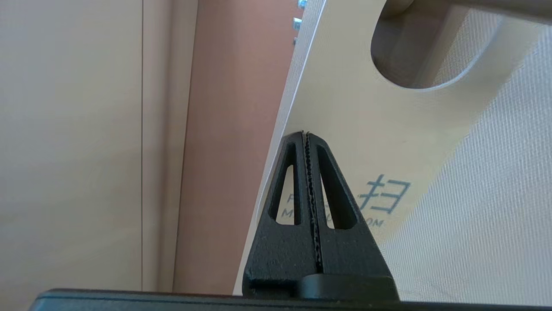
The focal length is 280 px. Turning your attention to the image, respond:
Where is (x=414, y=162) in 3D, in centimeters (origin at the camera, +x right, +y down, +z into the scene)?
(7.9, 0.4, 15.9)

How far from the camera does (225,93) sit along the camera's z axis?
467 millimetres

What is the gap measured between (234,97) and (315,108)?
337mm

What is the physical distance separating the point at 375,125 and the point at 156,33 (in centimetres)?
41.7

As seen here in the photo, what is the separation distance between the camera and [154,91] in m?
0.47

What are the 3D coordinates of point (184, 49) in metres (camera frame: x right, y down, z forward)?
(-0.168, -0.193, 0.507)

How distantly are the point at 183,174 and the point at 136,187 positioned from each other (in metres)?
0.14

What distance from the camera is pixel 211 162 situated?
1.782ft

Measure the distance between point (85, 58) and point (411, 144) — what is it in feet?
1.38

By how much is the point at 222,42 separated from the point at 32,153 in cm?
31.6

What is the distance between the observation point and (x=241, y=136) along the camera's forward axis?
45.7 cm

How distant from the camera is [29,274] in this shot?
46.0 centimetres

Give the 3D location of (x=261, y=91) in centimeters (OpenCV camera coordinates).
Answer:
(-2.2, -9.2, 40.3)

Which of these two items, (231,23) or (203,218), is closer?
(231,23)

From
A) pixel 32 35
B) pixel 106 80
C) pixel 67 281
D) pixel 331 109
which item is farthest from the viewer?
pixel 67 281

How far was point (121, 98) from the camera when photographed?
1.423ft

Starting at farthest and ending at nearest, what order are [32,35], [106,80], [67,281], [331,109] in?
[67,281] → [106,80] → [32,35] → [331,109]

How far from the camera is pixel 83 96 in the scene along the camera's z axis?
0.40 meters

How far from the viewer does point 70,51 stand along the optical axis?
0.36m

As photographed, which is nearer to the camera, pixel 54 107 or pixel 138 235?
pixel 54 107

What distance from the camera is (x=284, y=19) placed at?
34.5 cm

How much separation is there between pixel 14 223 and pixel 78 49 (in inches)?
10.84

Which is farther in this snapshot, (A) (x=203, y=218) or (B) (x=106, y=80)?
(A) (x=203, y=218)
